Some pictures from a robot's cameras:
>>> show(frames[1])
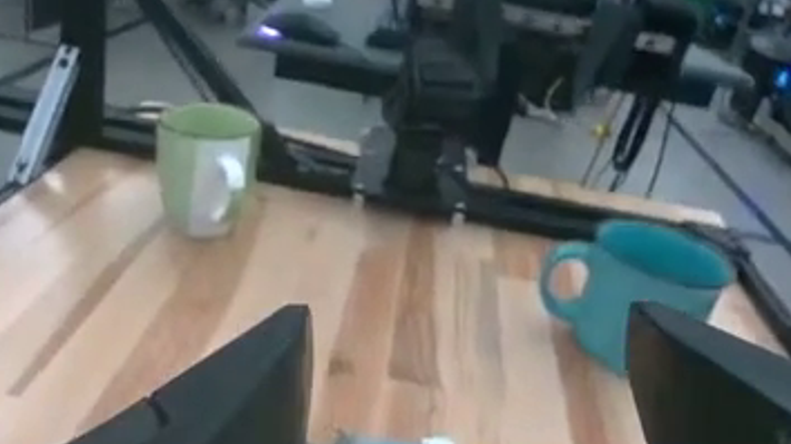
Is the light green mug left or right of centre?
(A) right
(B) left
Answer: B
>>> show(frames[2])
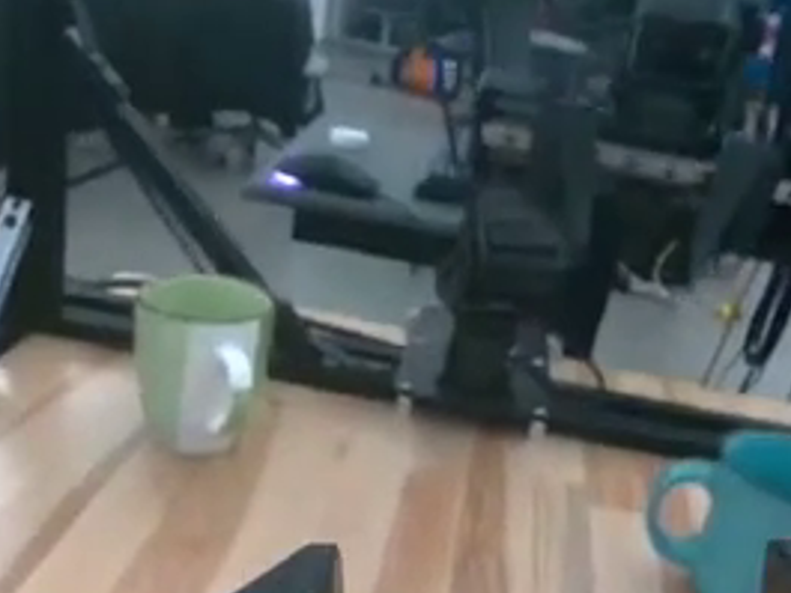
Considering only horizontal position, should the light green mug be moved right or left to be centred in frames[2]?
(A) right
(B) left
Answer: A
